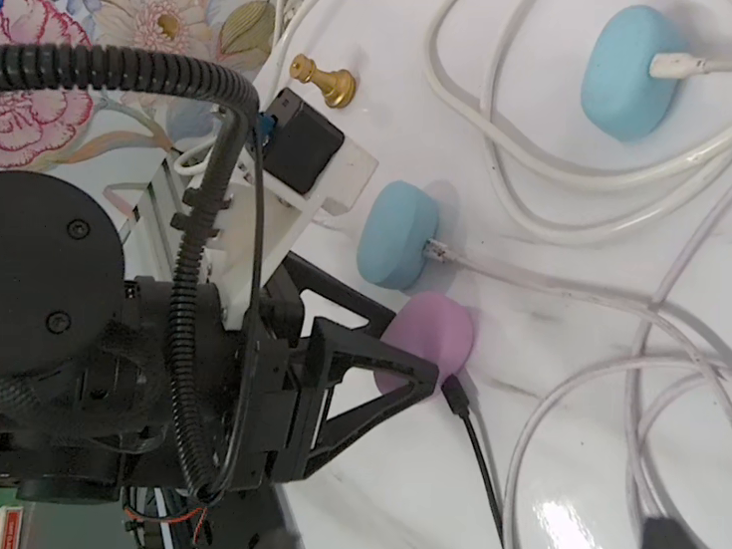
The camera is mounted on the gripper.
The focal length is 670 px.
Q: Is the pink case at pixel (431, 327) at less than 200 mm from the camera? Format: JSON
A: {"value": false}
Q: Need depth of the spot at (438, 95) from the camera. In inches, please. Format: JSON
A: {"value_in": 16.3}
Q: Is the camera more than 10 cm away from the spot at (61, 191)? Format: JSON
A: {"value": true}
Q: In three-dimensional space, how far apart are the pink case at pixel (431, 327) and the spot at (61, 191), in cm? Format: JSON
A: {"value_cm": 19.9}
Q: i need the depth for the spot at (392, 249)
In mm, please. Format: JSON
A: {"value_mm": 375}
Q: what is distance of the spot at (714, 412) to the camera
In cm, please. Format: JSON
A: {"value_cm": 25.4}
